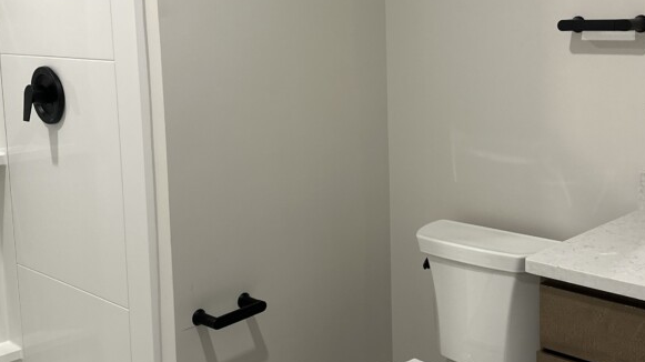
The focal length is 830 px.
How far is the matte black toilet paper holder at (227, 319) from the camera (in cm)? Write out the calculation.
Edges: (193, 325), (263, 300)
Real span ≈ 20.3 cm
Apparent span = √((263 - 193)² + (325 - 300)²) = 74 px
Depth = focal length · real span / apparent span = 830 · 20.3 / 74 = 227.7 cm
